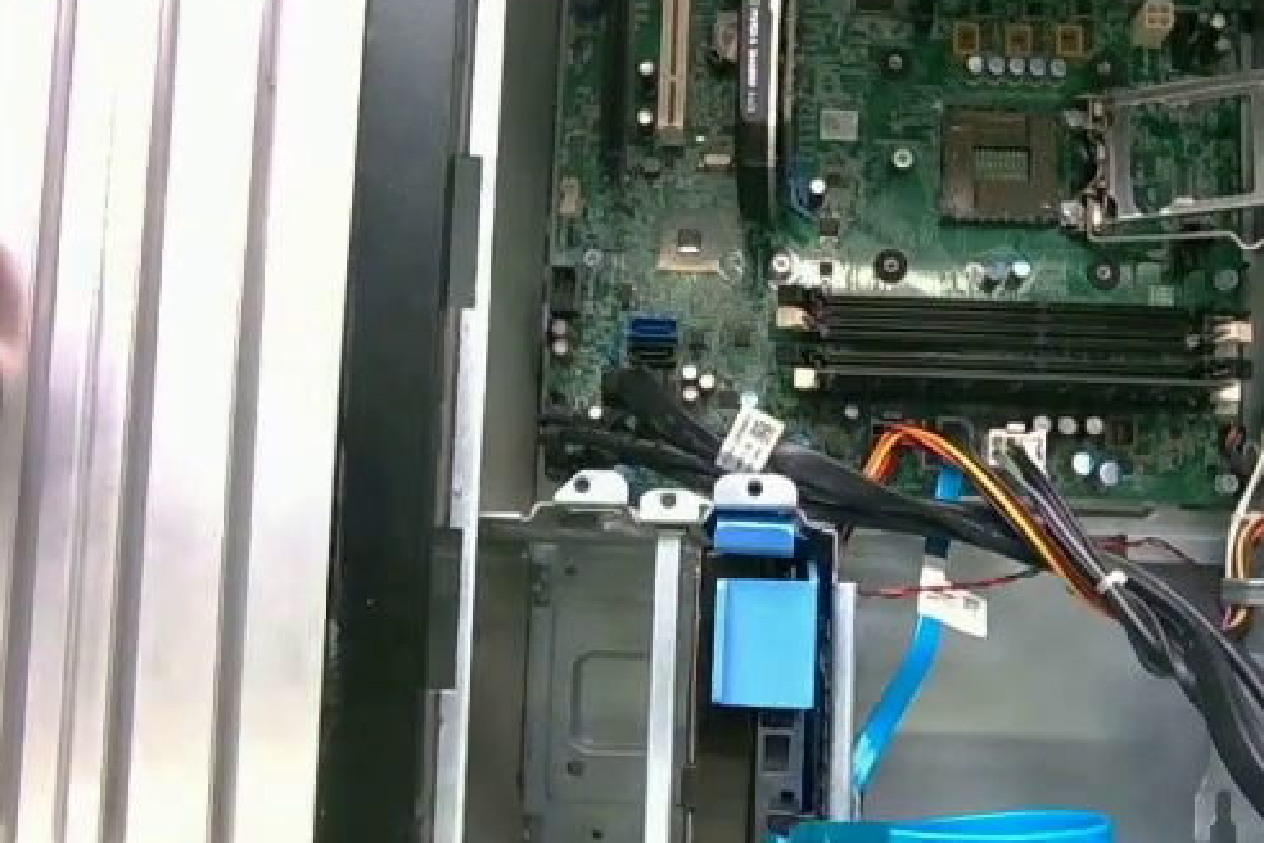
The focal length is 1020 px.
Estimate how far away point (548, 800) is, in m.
0.359
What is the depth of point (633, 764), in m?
0.360
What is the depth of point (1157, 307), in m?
0.350
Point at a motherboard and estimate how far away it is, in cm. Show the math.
Position in the image: (874, 116)
Edge pixels: (557, 154), (1252, 196)
Size in the image = sqrt((1252 - 557)^2 + (196 - 154)^2) = 696 px
Real size ≈ 24.3 cm
Depth = focal length * real size / size in the image = 1020 * 24.3 / 696 = 35.6 cm
